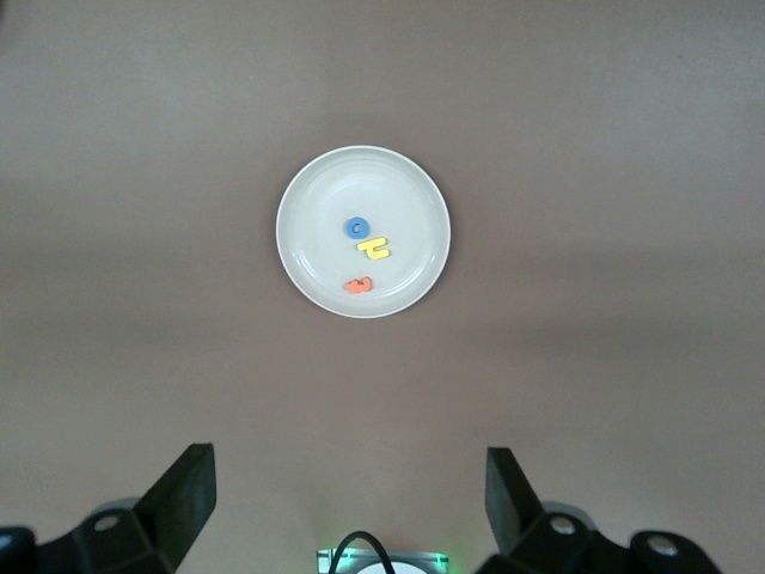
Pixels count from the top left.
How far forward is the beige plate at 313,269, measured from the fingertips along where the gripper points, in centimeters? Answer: Estimated 40.6 cm.
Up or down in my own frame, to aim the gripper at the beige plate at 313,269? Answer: Move the gripper up.
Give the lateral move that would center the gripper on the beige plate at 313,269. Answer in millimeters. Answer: Should be 72 mm to the left.
